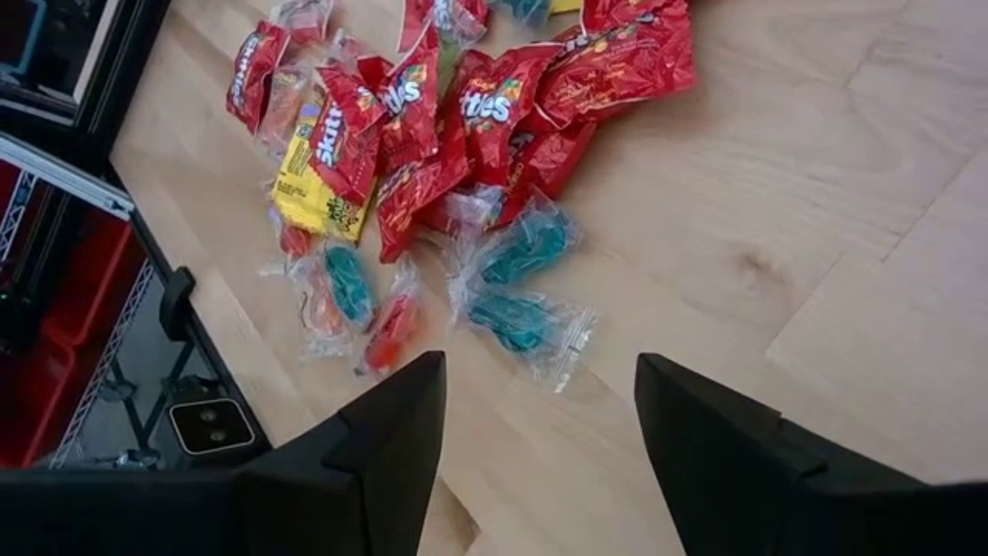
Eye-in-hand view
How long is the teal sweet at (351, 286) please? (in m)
0.05 m
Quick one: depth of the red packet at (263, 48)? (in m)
0.38 m
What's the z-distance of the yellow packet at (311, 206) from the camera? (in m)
0.32 m
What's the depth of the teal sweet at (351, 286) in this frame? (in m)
0.29 m
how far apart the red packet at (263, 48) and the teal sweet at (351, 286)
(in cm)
22 cm
